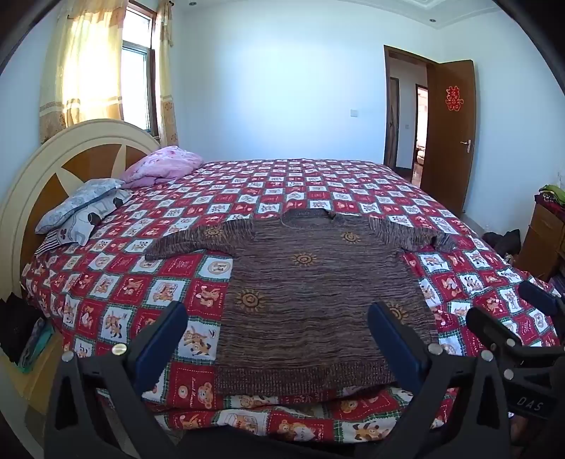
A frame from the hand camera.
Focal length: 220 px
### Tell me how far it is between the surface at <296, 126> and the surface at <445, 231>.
2.14 meters

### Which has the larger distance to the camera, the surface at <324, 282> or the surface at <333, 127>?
the surface at <333, 127>

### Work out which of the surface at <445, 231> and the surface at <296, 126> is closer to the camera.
the surface at <445, 231>

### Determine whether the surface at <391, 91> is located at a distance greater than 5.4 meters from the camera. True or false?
false

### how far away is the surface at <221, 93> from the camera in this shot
2.03 meters

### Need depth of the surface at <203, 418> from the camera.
0.22 meters

